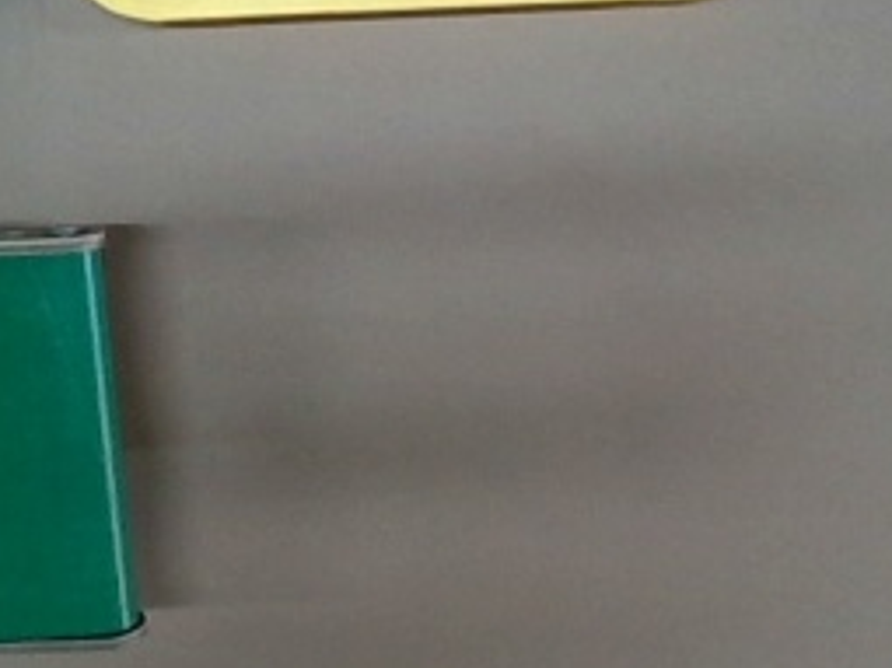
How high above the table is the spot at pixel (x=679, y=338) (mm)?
0 mm
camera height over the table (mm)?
535 mm
